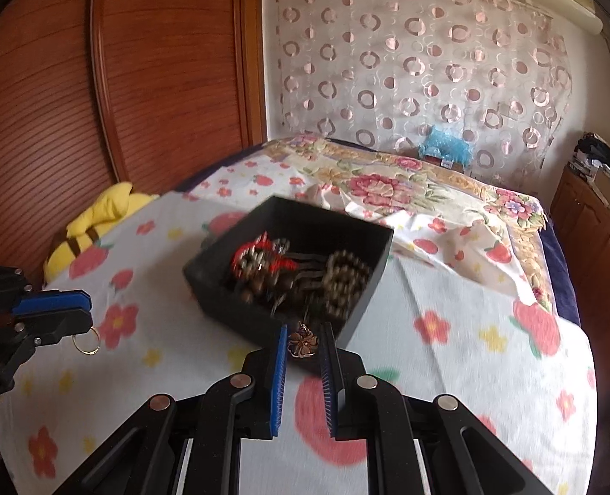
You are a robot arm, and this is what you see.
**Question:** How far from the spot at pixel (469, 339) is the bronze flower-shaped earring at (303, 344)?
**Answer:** About 16.6 centimetres.

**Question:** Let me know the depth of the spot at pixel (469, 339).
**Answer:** Depth: 19.0 centimetres.

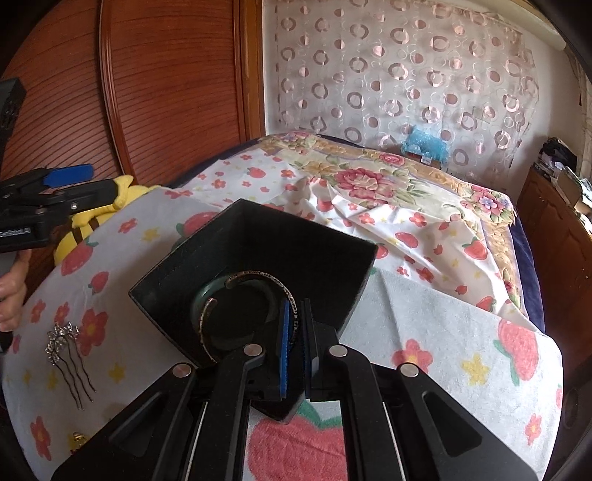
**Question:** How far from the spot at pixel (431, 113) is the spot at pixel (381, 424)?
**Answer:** About 199.0 centimetres.

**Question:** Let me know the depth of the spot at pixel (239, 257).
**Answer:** Depth: 21.5 centimetres.

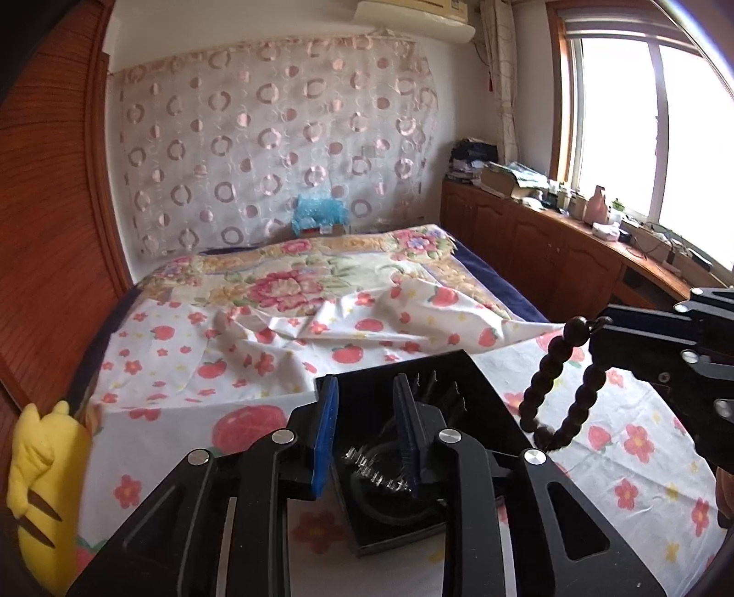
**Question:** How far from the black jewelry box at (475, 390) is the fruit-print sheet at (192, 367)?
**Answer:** About 67.0 centimetres.

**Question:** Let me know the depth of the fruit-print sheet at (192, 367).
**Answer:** Depth: 61.2 centimetres.

